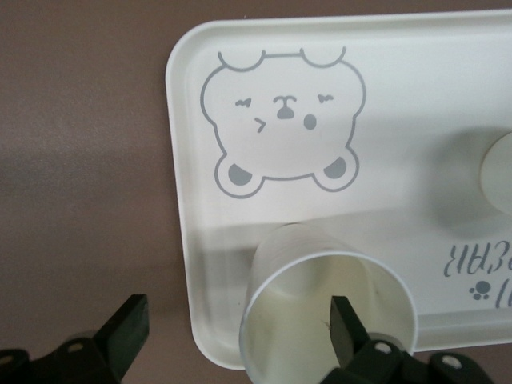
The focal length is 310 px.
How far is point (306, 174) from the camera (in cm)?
20.2
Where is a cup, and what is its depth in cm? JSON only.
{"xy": [315, 267], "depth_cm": 21.0}
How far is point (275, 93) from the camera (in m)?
0.192
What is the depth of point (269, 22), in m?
0.176
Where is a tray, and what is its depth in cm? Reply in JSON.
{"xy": [353, 127], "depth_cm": 19.9}
